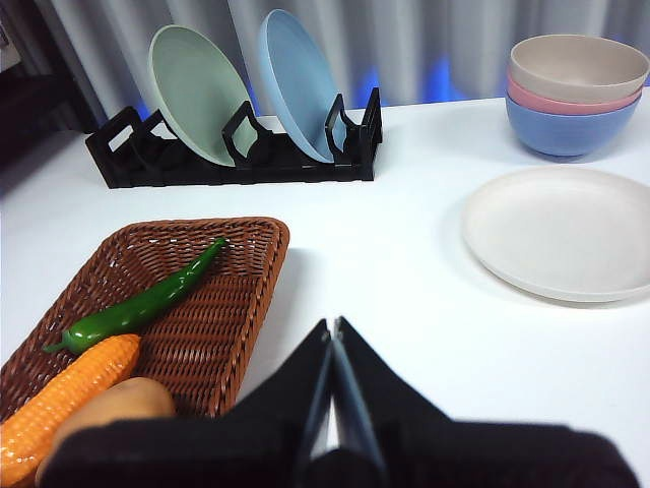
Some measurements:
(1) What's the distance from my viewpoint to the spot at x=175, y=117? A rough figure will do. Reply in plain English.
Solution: The spot at x=175, y=117 has a depth from the camera of 58 centimeters.
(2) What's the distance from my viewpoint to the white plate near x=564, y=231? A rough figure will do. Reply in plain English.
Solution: The white plate near x=564, y=231 has a depth from the camera of 47 centimeters.
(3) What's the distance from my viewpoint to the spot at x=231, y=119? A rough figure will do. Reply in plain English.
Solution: The spot at x=231, y=119 has a depth from the camera of 63 centimeters.
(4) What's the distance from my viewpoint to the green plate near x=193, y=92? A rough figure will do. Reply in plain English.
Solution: The green plate near x=193, y=92 has a depth from the camera of 64 centimeters.
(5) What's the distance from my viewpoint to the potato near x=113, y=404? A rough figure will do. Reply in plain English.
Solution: The potato near x=113, y=404 has a depth from the camera of 31 centimeters.
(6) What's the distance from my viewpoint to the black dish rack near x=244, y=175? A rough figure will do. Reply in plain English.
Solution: The black dish rack near x=244, y=175 has a depth from the camera of 65 centimeters.
